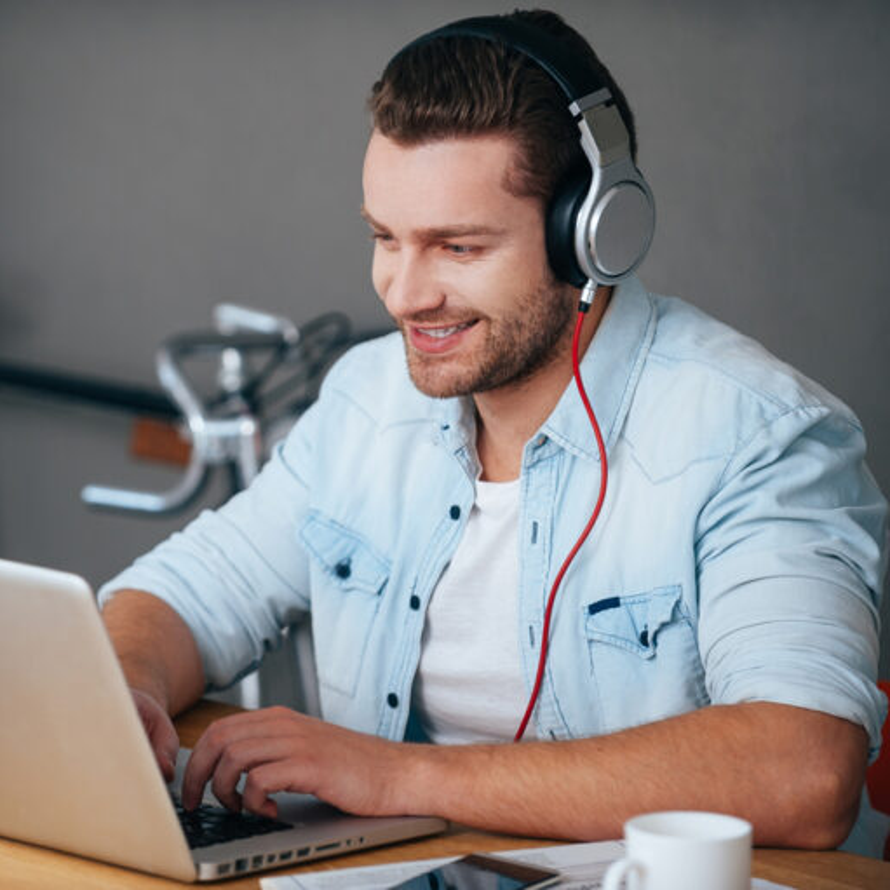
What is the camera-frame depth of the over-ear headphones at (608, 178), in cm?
412.5
